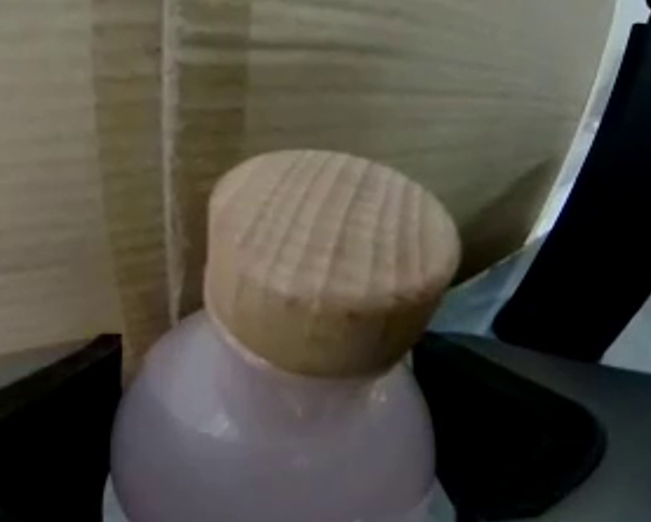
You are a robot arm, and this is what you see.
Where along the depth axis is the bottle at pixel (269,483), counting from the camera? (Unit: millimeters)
78 mm

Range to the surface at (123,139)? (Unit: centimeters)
7.6 cm

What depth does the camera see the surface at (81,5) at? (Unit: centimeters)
5.2 cm

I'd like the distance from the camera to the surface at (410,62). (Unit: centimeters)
11.1 cm

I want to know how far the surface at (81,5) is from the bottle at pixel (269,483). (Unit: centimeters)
11.4 cm

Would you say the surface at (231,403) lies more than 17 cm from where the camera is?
nope

